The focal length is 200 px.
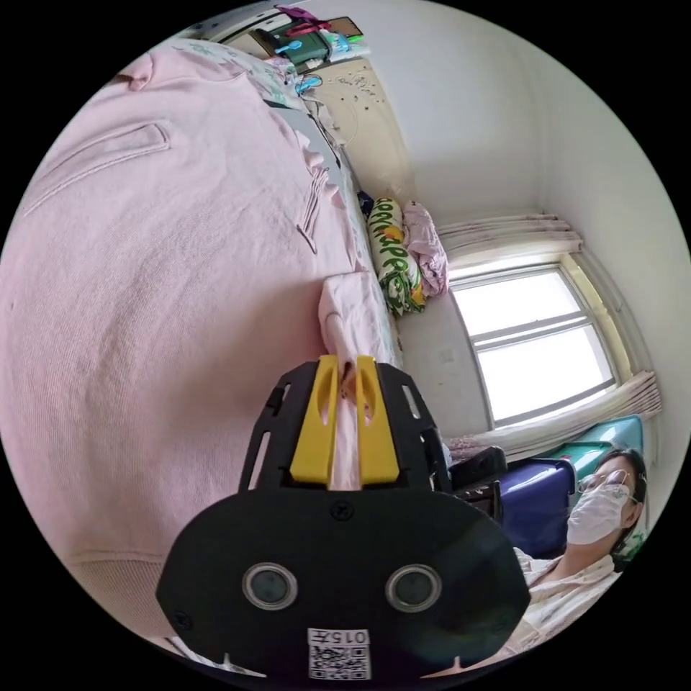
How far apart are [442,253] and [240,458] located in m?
2.533

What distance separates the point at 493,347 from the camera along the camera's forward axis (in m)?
2.278

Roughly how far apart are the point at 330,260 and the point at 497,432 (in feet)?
6.676

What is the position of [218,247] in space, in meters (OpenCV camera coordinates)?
(-0.154, -0.126, 0.195)

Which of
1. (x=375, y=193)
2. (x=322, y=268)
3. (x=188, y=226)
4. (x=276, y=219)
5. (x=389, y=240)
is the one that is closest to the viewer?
(x=188, y=226)

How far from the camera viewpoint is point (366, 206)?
7.644 feet

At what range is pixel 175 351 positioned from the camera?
0.138 m

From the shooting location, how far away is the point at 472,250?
239.7cm

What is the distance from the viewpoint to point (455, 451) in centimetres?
153.6

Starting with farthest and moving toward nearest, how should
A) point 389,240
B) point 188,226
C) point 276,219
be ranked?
point 389,240 → point 276,219 → point 188,226

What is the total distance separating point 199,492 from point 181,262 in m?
0.215

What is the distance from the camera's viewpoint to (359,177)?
7.529ft

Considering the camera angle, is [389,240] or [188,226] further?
[389,240]

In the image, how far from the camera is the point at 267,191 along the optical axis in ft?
0.974

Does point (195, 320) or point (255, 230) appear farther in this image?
point (255, 230)

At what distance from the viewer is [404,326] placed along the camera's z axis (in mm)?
2570

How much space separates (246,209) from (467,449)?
6.817 ft

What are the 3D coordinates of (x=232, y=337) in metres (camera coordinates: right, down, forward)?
(-0.127, -0.017, 0.204)

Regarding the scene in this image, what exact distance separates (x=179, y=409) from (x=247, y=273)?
7.50 inches

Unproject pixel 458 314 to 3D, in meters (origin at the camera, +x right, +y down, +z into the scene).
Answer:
(1.412, -0.485, 2.290)

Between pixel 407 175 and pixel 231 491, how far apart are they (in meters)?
3.662

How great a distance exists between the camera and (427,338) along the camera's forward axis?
7.795ft

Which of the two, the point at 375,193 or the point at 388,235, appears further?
the point at 375,193
